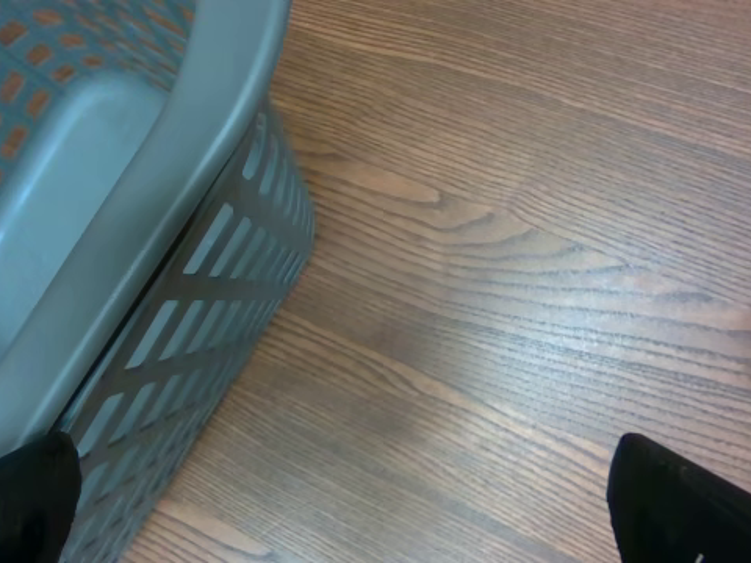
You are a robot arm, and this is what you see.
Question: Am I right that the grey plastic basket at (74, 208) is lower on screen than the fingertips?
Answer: No.

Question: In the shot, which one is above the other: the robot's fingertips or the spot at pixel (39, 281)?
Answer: The spot at pixel (39, 281) appears above the robot's fingertips in the shot.

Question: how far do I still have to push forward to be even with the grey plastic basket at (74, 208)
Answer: 30.7 cm along the approach axis.

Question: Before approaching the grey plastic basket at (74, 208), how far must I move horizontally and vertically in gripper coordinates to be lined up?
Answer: It's 20.4 cm to the left and 4.9 cm down in the gripper's frame.

